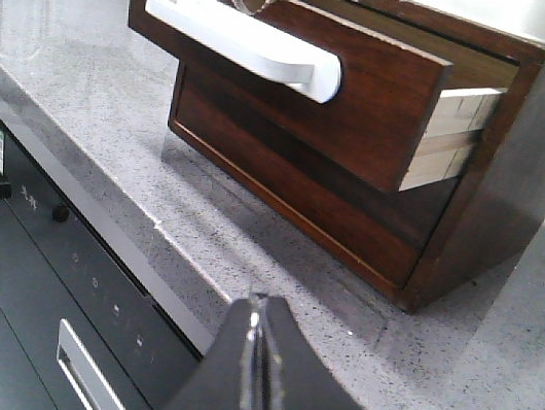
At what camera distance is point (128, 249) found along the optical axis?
47.5 cm

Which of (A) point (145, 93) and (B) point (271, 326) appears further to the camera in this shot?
(A) point (145, 93)

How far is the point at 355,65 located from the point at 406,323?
20.1cm

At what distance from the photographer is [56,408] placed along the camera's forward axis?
0.685m

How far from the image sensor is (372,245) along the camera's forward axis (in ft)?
1.322

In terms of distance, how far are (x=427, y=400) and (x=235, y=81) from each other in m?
0.254

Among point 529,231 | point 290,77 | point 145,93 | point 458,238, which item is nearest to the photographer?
point 290,77

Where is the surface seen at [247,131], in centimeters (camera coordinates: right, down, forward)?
(-2.5, -7.2, 49.1)

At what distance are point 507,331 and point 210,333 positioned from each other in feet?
0.782

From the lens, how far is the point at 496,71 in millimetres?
322

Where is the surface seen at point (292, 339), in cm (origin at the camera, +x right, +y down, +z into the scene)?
(0.4, 2.4, 9.2)

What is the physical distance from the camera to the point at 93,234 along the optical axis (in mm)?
528

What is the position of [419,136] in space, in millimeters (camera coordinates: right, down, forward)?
(80, -37, 276)

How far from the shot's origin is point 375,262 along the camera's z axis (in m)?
0.404

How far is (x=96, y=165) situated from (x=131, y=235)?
3.30 inches

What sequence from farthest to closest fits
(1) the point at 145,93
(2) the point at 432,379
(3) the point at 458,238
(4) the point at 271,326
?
1. (1) the point at 145,93
2. (3) the point at 458,238
3. (2) the point at 432,379
4. (4) the point at 271,326

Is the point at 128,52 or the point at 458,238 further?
the point at 128,52

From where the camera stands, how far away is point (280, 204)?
467 mm

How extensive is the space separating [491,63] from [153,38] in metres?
0.280

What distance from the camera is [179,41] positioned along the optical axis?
417mm

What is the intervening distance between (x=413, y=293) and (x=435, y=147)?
0.440 feet

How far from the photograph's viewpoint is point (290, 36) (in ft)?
1.061

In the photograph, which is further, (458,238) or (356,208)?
(356,208)
